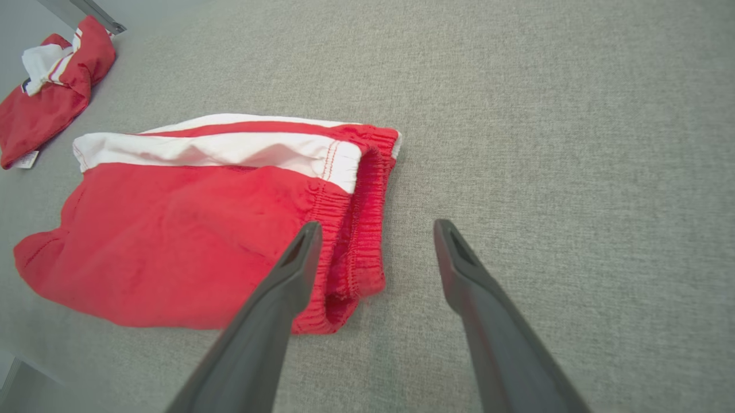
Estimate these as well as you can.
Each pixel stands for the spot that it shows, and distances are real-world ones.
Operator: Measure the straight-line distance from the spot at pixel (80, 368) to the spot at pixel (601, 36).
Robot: 0.470 metres
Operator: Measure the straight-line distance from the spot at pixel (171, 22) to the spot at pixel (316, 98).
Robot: 0.330 metres
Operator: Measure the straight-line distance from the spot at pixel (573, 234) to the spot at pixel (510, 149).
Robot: 0.056 metres
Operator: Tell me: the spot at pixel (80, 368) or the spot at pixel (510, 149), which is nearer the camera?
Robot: the spot at pixel (510, 149)
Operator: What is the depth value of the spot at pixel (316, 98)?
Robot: 0.223 metres
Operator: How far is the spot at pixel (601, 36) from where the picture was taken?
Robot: 0.174 metres
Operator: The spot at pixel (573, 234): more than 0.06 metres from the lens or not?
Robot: yes
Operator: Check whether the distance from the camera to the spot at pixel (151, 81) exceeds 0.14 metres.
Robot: yes
